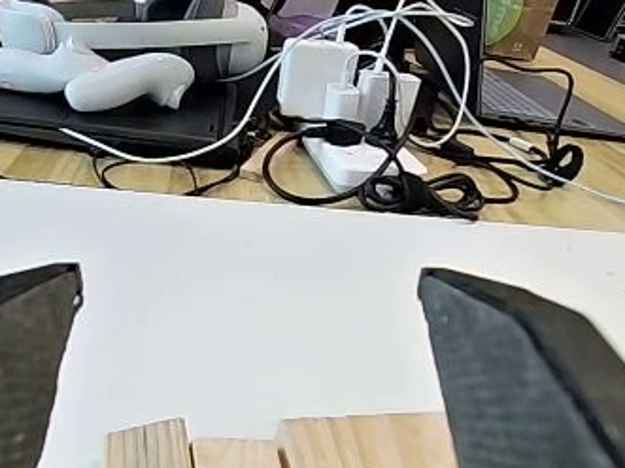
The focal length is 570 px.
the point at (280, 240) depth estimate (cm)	42
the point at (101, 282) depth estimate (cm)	34
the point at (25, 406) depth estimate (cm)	7
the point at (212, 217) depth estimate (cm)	44
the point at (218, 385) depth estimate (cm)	28
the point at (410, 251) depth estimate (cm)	44
